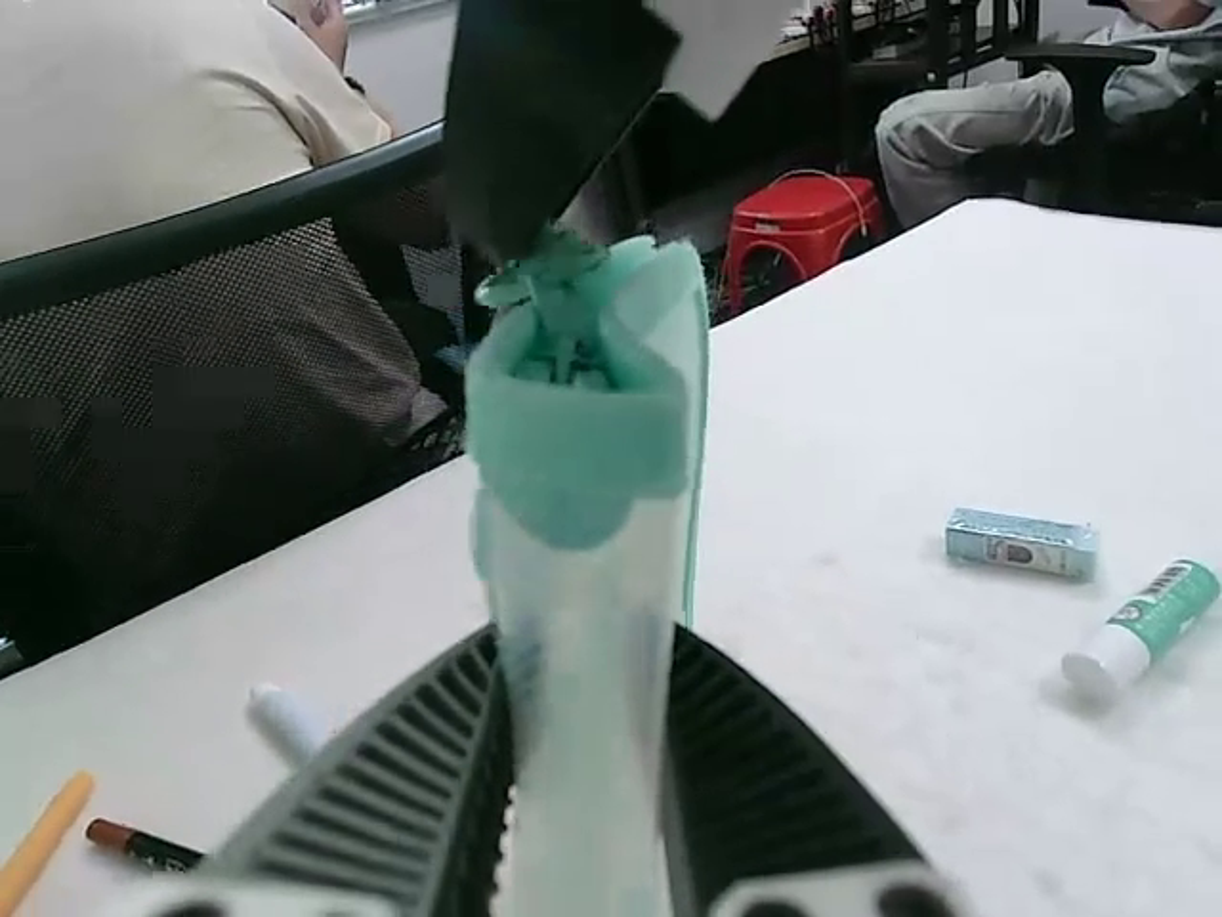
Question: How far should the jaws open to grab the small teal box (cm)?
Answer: 2.0

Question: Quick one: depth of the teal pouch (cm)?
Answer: 11.2

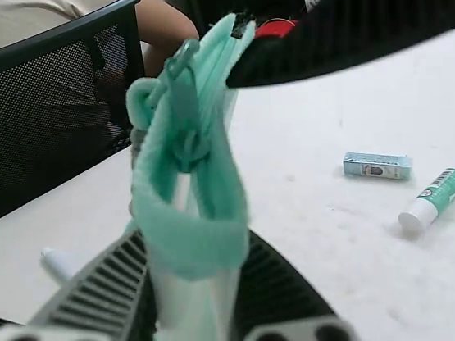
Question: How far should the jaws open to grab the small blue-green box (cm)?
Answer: 1.9

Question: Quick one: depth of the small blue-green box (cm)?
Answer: 33.0

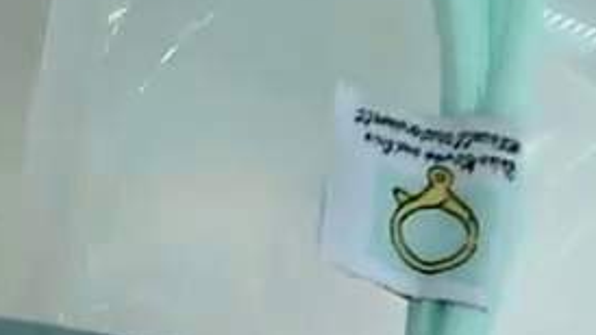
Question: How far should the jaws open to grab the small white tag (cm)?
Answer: 3.0

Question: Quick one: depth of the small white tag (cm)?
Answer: 14.8

